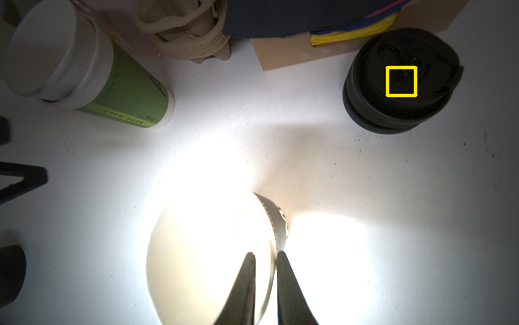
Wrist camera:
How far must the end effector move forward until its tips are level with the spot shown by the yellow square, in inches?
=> about 4.1 inches
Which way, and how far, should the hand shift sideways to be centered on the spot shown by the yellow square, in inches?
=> right 4.7 inches
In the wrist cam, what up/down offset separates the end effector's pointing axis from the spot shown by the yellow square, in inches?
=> up 2.8 inches
